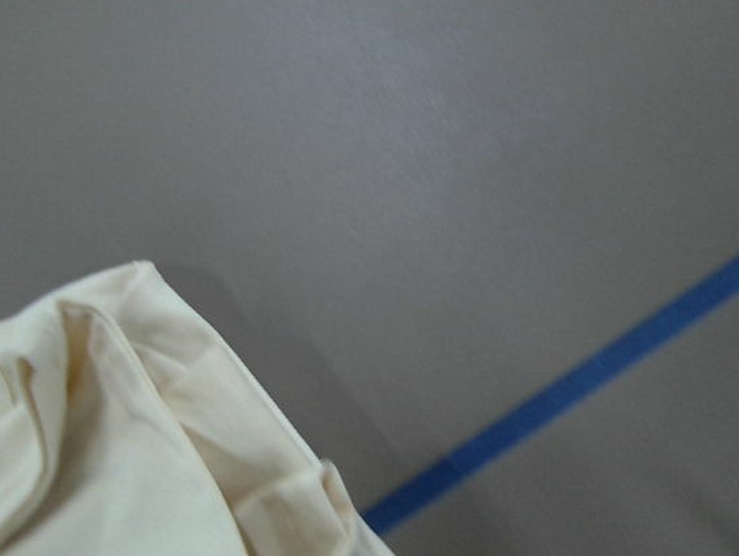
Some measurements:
**Question:** Need the closer of the point at (287,121) and the point at (622,499) to the camera.
**Answer:** point at (622,499)

**Question:** Estimate depth: the point at (342,349). Give it in inches. Number only.
**Answer:** 8.8

**Question:** Give the depth of the point at (489,277) relative to the camera. Give it in inches. Number only.
**Answer:** 8.7

**Question:** need distance the point at (287,121) to the point at (342,359)
Give it in inches. Number only.
**Answer:** 3.9

**Question:** What's the distance from my viewpoint to the point at (516,271)? Give it in inches. Number only.
**Answer:** 8.7

**Question:** From this vantage point, how far off is the point at (342,359)? Give it in inches. Number only.
**Answer:** 8.7

**Question:** Based on this photo, what's the distance between the point at (622,499) and the point at (489,277)? Give it in inches. Number only.
**Answer:** 3.2

